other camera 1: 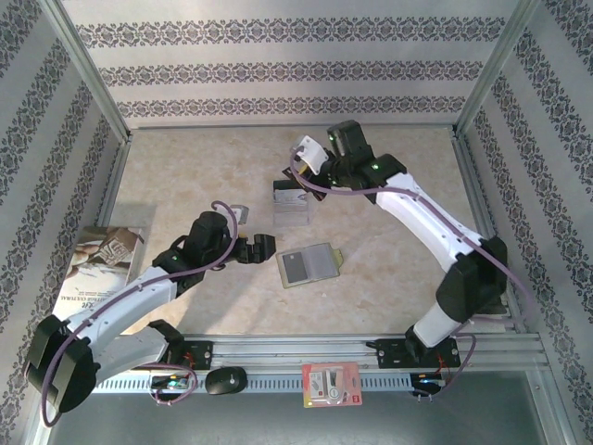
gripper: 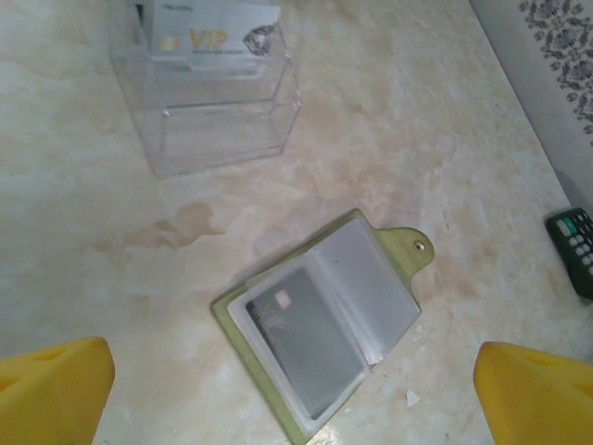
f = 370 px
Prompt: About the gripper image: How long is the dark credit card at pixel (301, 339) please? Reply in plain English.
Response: I'd say 8.4 centimetres.

